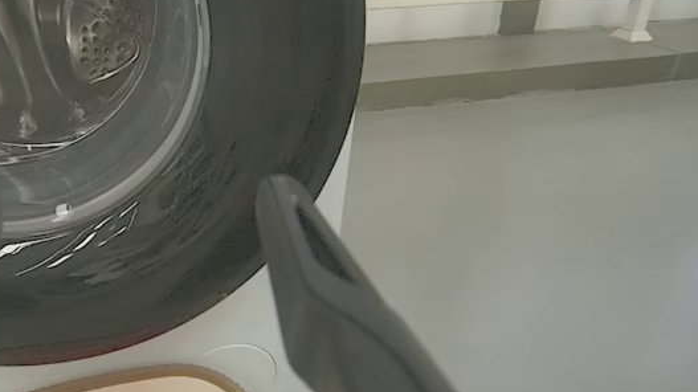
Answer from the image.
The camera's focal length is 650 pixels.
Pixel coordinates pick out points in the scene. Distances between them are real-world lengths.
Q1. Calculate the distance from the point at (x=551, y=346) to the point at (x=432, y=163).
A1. About 51 centimeters

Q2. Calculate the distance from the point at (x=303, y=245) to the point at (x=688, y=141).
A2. About 168 centimeters

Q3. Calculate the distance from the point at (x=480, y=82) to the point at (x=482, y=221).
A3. About 60 centimeters

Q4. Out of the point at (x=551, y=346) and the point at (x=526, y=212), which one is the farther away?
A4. The point at (x=526, y=212)

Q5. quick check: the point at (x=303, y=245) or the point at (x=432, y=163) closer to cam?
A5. The point at (x=303, y=245)

